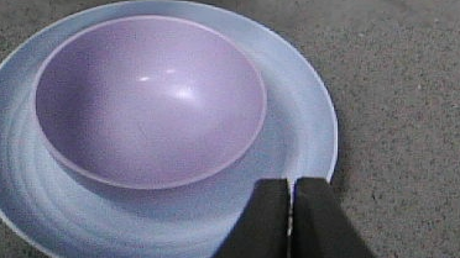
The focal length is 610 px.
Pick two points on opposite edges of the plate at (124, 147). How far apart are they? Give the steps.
Real size ≈ 21.7 cm
Edge pixels: (11, 229), (279, 36)
Size in the image = sqrt((279 - 11)^2 + (229 - 36)^2) = 330 px
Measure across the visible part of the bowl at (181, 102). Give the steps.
Real size ≈ 12.8 cm
Edge pixels: (32, 102), (265, 102)
Size in the image = 265 - 32 = 233 px
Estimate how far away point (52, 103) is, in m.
0.352
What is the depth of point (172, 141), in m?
0.398
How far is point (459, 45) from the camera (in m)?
0.528
